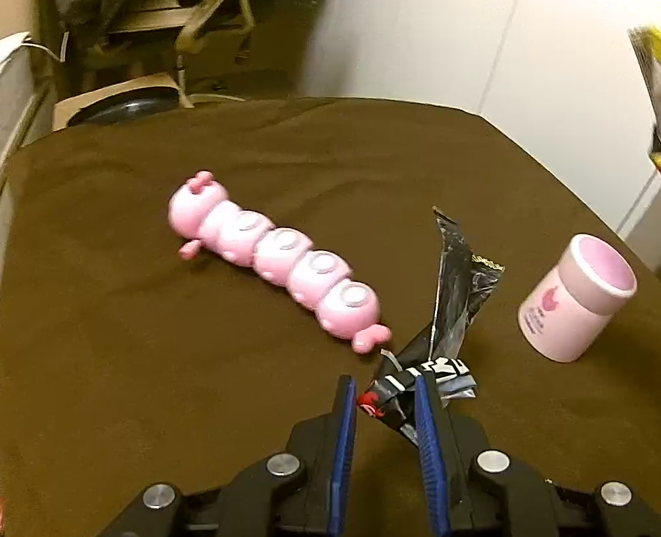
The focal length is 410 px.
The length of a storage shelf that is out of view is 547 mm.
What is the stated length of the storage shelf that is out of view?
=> The stated length of the storage shelf is 547 mm.
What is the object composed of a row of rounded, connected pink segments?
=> It appears to be a pink toy shaped like a caterpillar.
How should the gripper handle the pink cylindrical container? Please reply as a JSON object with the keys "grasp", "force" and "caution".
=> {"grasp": "close the jaws around opposite sides of the body", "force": "moderate", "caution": "keep it upright and avoid knocking it over"}
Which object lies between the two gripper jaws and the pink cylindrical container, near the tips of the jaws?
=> A crumpled black wrapper lies near the tips of the jaws.
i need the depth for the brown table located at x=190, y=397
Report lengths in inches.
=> 6.7
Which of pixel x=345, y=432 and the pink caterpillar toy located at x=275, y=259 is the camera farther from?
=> pink caterpillar toy located at x=275, y=259
